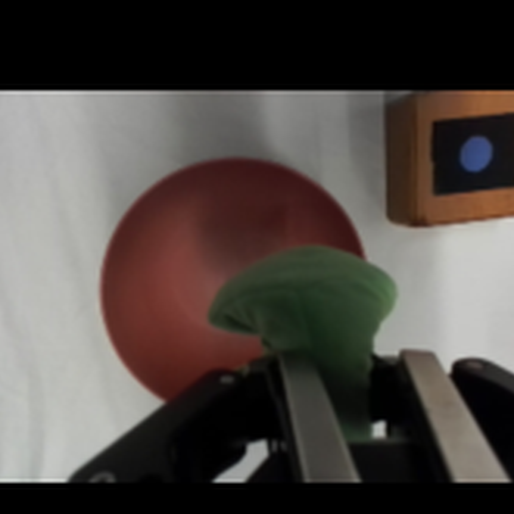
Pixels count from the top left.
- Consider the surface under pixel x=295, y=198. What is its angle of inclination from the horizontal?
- approximately 67°
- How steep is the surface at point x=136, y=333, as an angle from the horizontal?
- approximately 67°
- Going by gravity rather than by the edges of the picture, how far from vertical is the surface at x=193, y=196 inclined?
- approximately 29°
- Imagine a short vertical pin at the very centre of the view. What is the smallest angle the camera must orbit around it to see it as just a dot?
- approximately 10°
